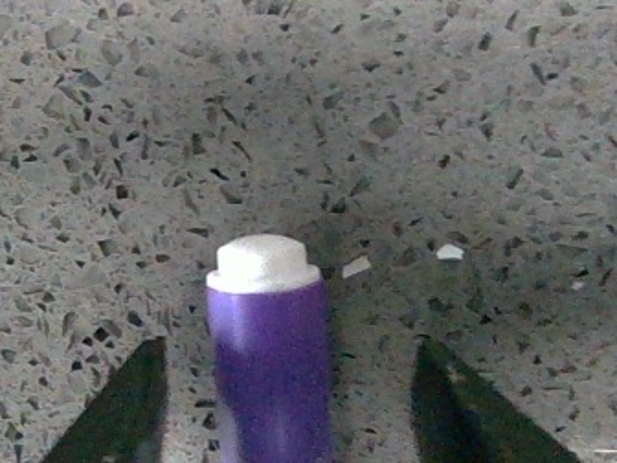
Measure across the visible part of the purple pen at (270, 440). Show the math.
Actual span ≈ 1.5 cm
Opposite edges: (221, 444), (331, 437)
Apparent span = sqrt((331 - 221)^2 + (444 - 437)^2) = 110 px
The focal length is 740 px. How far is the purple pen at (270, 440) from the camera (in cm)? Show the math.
Depth = focal length * actual span / apparent span = 740 * 1.5 / 110 = 10.1 cm
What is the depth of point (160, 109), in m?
0.102
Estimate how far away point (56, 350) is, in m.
0.108
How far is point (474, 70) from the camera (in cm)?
9.6
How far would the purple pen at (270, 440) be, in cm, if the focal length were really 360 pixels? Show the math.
Depth = focal length * actual span / apparent span = 360 * 1.5 / 110 = 4.9 cm
